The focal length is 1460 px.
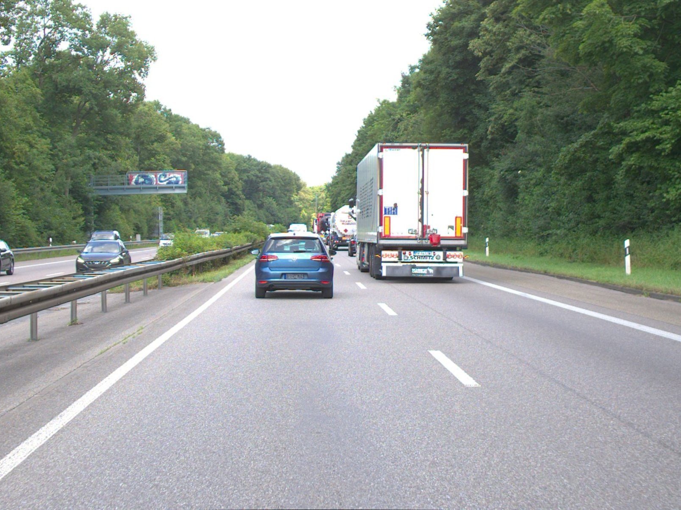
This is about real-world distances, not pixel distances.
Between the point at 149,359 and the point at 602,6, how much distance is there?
30.8m

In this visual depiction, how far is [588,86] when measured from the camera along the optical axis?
58805 millimetres

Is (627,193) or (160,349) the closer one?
(160,349)

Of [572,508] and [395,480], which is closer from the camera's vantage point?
[572,508]

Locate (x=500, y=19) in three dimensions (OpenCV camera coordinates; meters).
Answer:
(8.70, -12.75, 79.57)

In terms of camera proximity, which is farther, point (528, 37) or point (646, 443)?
point (528, 37)

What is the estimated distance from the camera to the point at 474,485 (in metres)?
8.79

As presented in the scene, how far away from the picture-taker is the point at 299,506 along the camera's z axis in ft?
26.4

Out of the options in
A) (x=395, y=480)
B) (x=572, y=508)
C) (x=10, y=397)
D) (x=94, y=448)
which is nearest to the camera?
(x=572, y=508)

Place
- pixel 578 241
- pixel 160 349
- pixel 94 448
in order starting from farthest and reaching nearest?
pixel 578 241
pixel 160 349
pixel 94 448

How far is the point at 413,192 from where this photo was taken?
40.9 meters

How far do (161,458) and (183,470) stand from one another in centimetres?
42

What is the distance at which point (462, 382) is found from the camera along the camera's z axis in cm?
1441

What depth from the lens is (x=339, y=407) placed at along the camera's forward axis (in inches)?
487

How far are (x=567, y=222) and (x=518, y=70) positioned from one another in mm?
15908

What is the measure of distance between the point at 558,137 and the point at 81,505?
56.6 metres

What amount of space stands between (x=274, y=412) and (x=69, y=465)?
296 cm

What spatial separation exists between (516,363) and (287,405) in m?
4.65

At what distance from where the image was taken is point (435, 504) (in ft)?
26.7

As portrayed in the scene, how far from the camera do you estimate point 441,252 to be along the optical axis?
134 ft

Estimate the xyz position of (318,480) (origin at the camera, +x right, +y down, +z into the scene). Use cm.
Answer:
(-13, 136, 881)

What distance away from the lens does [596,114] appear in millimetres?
59521

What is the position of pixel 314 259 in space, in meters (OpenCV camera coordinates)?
(-0.55, 0.10, 30.78)
